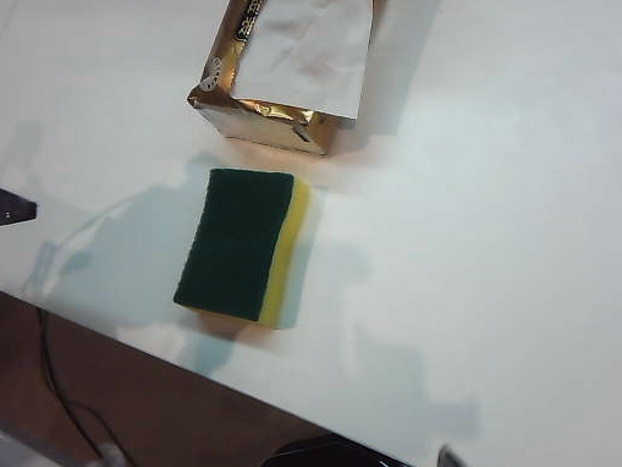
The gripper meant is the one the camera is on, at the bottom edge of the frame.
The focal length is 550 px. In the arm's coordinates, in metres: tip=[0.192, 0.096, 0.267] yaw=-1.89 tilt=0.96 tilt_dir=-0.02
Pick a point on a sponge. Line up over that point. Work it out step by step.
Sponge: pixel (235, 273)
Going straight down, the gripper lands at: (496, 451)
Gap right in the picture ≈ -0.159 m
Gap up in the picture ≈ 0.108 m
Picture right, in the arm's axes = (cos(yaw), sin(yaw)) = (cos(-1.89), sin(-1.89)) = (-0.314, -0.949)
Picture up, in the arm's axes = (-sin(yaw), cos(yaw)) = (0.949, -0.314)
Move = gap right × picture right + gap up × picture up = -0.159 × (-0.314, -0.949) + 0.108 × (0.949, -0.314) = (0.152, 0.117) m
Goal = tip + move = (0.192, 0.096) + (0.152, 0.117) = (0.344, 0.213) m
Distance to move = √(0.152² + 0.117²) = 0.192 m
Lined up to begin with (within 0.02 m)? 0.192 ≥ 0.02, so no
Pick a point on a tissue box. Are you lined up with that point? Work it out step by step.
Tissue box: pixel (268, 122)
Going straight down, the gripper lands at: (496, 451)
Gap right in the picture ≈ -0.127 m
Gap up in the picture ≈ 0.203 m
Picture right, in the arm's axes = (cos(yaw), sin(yaw)) = (cos(-1.89), sin(-1.89)) = (-0.314, -0.949)
Picture up, in the arm's axes = (-sin(yaw), cos(yaw)) = (0.949, -0.314)
Move = gap right × picture right + gap up × picture up = -0.127 × (-0.314, -0.949) + 0.203 × (0.949, -0.314) = (0.233, 0.057) m
Goal = tip + move = (0.192, 0.096) + (0.233, 0.057) = (0.425, 0.153) m
Distance to move = √(0.233² + 0.057²) = 0.240 m
Lined up (within 0.02 m)? 0.240 ≥ 0.02, so no
